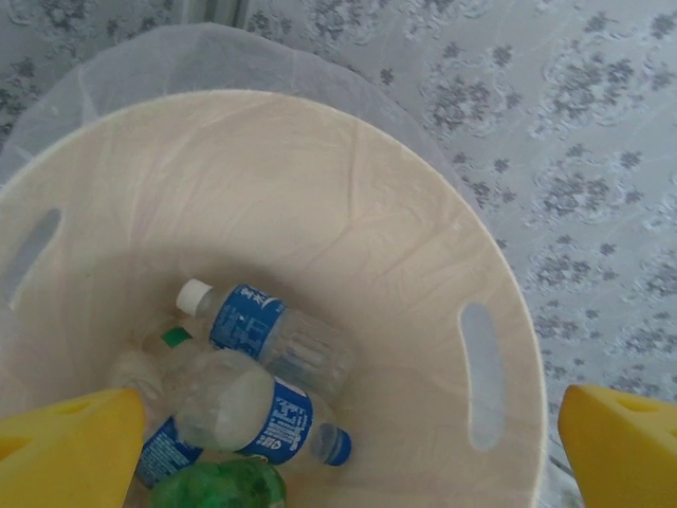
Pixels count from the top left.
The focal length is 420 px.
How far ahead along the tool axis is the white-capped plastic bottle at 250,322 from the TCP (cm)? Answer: Around 22.4 centimetres forward.
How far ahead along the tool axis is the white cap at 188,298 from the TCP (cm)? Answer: Around 24.8 centimetres forward.
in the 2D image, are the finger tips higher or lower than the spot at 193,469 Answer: The finger tips are higher in the 2D image.
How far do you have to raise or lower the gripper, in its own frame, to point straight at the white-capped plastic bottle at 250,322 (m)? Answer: Go 0.132 metres down.
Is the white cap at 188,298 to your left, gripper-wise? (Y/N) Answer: Y.
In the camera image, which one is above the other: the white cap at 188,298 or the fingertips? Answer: In the camera image, the white cap at 188,298 is above the fingertips.
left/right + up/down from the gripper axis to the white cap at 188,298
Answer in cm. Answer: Go 14.3 centimetres left and 12.4 centimetres down.
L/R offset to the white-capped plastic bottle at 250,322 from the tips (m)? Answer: Should be 0.083 metres left.
